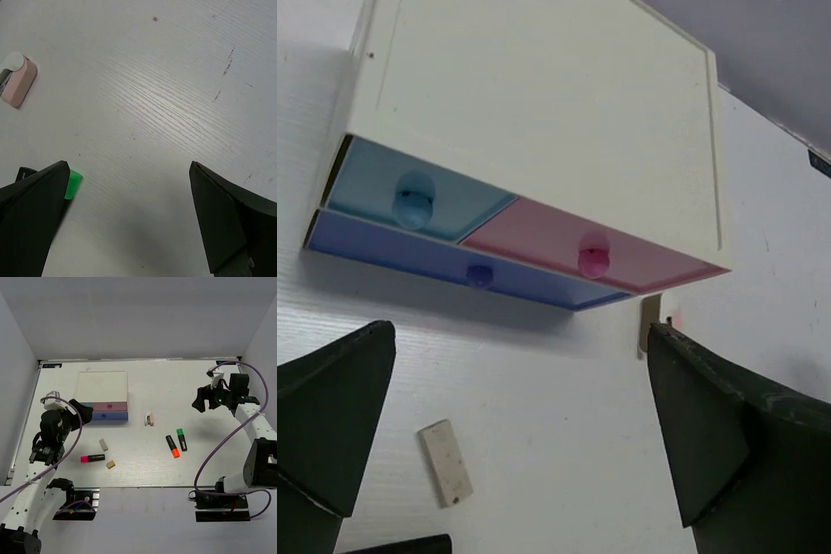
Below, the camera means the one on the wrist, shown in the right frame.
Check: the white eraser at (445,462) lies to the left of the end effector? Yes.
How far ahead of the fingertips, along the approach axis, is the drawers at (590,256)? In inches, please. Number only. 4.0
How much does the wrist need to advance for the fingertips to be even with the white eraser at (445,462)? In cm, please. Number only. 1.7
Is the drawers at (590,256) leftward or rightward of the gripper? right
